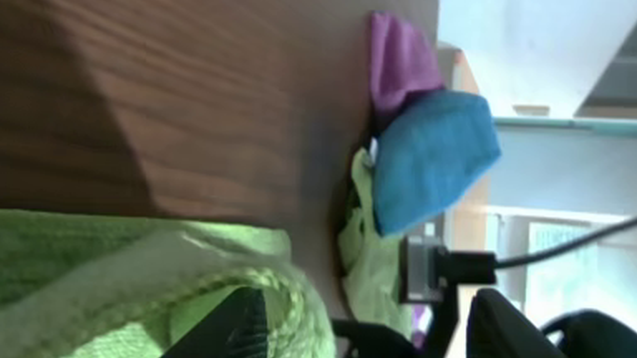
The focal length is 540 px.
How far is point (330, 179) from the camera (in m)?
0.468
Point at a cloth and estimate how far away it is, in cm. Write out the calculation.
Location: (403, 67)
Edges: (370, 72), (436, 61)
Apparent span = √((436 − 370)² + (72 − 61)²) = 67 px
Physical span ≈ 7.5 cm
Distance = focal length × physical span / apparent span = 540 × 7.5 / 67 = 60.4 cm
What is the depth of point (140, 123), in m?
0.225
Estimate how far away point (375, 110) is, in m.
0.574
